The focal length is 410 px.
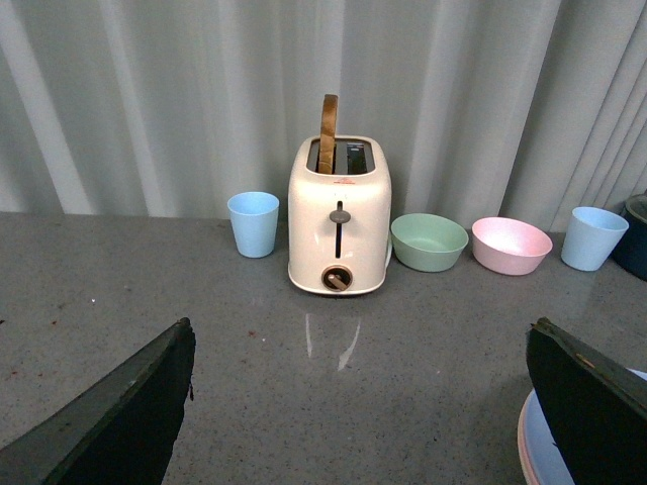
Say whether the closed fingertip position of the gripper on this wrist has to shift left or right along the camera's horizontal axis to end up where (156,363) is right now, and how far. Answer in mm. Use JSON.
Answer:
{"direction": "left", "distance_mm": 42}

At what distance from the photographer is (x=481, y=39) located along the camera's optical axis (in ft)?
1.908

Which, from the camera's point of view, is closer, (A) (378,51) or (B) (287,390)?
(B) (287,390)

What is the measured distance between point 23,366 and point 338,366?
34.7 cm

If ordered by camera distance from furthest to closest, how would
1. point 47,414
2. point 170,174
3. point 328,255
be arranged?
point 170,174 → point 328,255 → point 47,414

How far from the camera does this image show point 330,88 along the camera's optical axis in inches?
23.88

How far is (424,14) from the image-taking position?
55.6 centimetres

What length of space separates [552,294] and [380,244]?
0.273 metres

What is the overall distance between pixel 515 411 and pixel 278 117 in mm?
534

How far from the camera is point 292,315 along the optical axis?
522 millimetres

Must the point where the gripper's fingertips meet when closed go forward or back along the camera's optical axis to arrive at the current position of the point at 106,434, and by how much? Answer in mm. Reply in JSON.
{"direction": "back", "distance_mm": 37}

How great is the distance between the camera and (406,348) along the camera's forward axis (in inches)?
18.88

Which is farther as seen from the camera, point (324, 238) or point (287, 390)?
point (324, 238)

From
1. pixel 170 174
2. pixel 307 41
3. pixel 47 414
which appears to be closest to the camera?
pixel 47 414

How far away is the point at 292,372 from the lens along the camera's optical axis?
44.3 cm

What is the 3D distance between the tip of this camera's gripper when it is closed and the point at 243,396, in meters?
0.352

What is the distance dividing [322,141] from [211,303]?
258 millimetres

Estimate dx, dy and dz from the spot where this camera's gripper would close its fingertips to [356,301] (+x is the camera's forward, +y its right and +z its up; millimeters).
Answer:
(448, 36, -51)

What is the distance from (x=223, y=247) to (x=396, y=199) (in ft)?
1.023

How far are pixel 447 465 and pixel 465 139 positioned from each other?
49.7 cm

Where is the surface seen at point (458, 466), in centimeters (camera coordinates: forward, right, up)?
(35.8, 12.1, -19.5)

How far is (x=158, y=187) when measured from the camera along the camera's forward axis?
2.279 feet

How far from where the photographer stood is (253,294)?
555mm

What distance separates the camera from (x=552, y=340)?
3.51 inches

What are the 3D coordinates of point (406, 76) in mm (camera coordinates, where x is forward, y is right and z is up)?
(613, 128, 263)

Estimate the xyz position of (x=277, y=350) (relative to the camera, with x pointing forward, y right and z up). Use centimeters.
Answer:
(47.2, -5.3, -11.9)

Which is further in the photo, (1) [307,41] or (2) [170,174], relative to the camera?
(2) [170,174]
